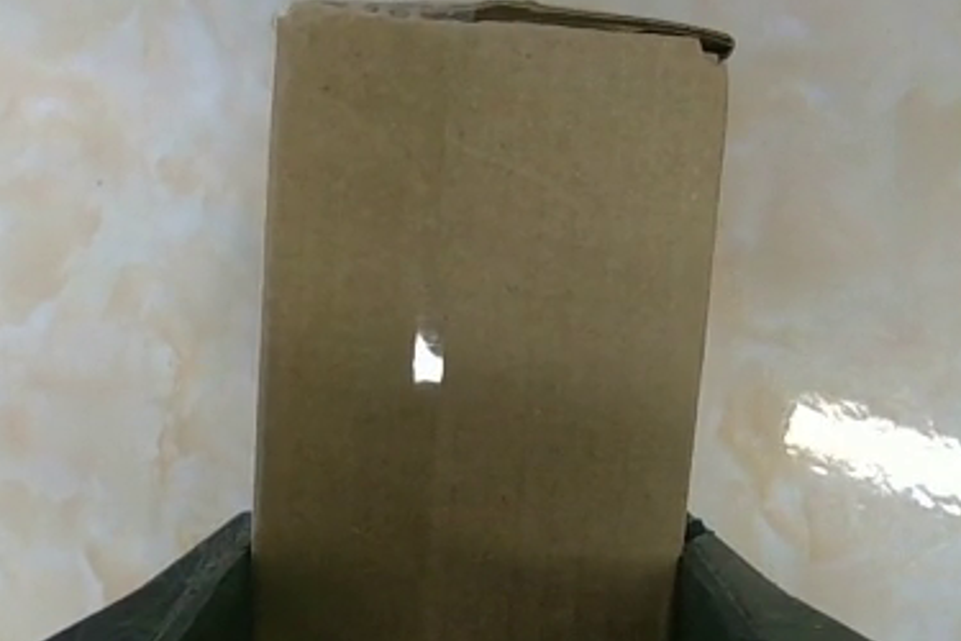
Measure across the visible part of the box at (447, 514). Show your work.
Physical size ≈ 5.0 cm
Edge pixels: (256, 504), (683, 528)
Size in pixels = sqrt((683 - 256)^2 + (528 - 504)^2) = 428 px
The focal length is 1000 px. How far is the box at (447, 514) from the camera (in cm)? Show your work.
Distance = focal length * physical size / size in pixels = 1000 * 5.0 / 428 = 11.7 cm
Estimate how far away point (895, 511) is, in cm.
19.7
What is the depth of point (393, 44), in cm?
11.0
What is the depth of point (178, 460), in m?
0.229
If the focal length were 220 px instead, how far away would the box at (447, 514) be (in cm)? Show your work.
Distance = focal length * physical size / size in pixels = 220 * 5.0 / 428 = 2.6 cm
